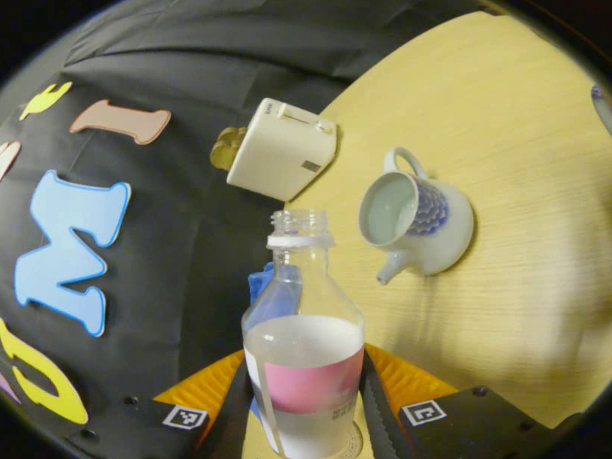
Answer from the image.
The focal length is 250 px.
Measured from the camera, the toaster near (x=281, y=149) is 39.9 centimetres away.
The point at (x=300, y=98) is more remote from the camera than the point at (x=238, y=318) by 10.6 centimetres.
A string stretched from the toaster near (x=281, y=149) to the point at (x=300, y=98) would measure 32.9 centimetres.
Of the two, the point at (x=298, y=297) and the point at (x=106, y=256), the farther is the point at (x=106, y=256).
